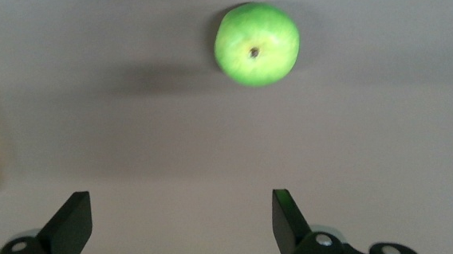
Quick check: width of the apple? 7.7cm
